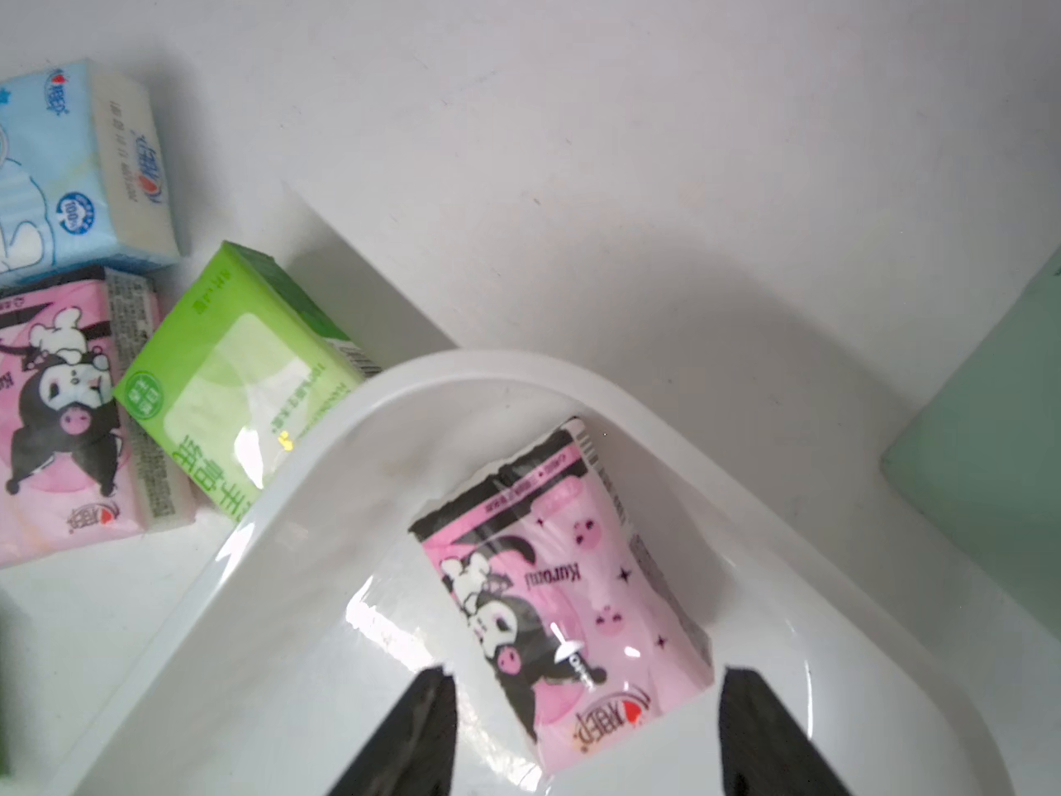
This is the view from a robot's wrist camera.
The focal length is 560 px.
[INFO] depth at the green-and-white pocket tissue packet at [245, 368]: 6 inches
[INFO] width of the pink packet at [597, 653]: 2 inches
